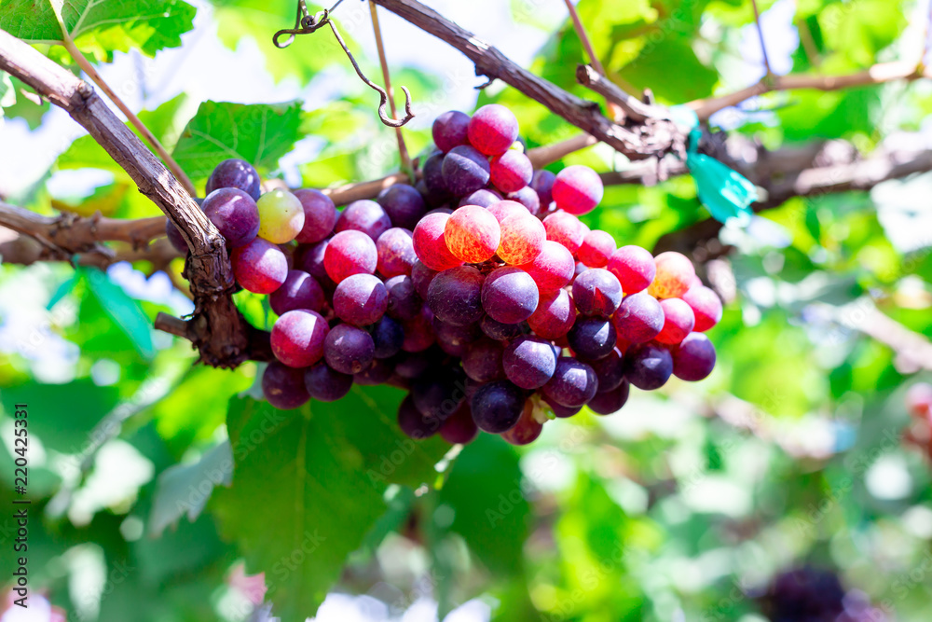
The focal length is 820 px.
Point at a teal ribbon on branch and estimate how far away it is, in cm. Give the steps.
Location: (716, 178)
Endpoints: (673, 107), (745, 225)
Span in the image = √((745 - 673)² + (225 - 107)²) = 138 px
True span ≈ 5.6 cm
Depth = focal length × true span / span in the image = 820 × 5.6 / 138 = 33.3 cm
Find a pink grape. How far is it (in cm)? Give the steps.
Location: (299, 338)
Endpoints: (282, 362), (317, 312)
Span in the image = √((317 - 282)² + (362 - 312)²) = 61 px
True span ≈ 1.9 cm
Depth = focal length × true span / span in the image = 820 × 1.9 / 61 = 25.5 cm
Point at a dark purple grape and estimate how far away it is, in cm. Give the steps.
Location: (457, 296)
Endpoints: (448, 323), (466, 266)
Span in the image = √((466 - 448)² + (323 - 266)²) = 60 px
True span ≈ 1.8 cm
Depth = focal length × true span / span in the image = 820 × 1.8 / 60 = 24.6 cm
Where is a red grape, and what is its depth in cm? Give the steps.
Location: (259, 266)
Endpoints: (232, 253), (284, 279)
Span in the image = √((284 - 232)² + (279 - 253)²) = 58 px
True span ≈ 1.9 cm
Depth = focal length × true span / span in the image = 820 × 1.9 / 58 = 26.9 cm
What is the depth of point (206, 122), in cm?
32.0
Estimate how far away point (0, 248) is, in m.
0.380
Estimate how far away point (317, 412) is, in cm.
36.3
